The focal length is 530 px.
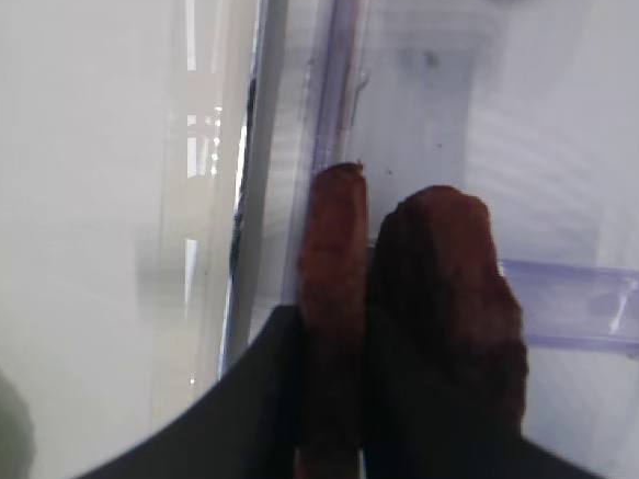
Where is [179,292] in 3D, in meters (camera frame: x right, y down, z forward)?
(-0.050, 0.019, 0.191)

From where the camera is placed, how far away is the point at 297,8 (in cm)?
17.6

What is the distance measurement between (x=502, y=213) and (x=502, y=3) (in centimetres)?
7.3

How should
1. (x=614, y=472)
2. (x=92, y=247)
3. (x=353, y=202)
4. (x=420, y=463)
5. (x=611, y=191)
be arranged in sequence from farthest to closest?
(x=614, y=472), (x=611, y=191), (x=92, y=247), (x=353, y=202), (x=420, y=463)

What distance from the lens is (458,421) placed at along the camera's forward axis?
2.89 inches

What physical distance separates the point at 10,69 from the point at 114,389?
11.2cm

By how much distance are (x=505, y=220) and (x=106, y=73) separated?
148mm

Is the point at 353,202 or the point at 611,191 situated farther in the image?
the point at 611,191

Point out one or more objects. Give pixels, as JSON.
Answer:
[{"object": "clear rack", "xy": [591, 303]}]

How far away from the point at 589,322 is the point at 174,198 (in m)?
0.17

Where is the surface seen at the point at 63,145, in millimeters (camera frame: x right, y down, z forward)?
(-82, -30, 174)

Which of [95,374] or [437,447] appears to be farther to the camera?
[95,374]

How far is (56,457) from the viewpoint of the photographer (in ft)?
0.66

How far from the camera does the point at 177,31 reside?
0.560ft

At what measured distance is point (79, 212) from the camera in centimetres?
18.0

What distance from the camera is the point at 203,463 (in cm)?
6.2

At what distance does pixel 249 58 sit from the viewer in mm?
175

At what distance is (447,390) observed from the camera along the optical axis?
83 millimetres
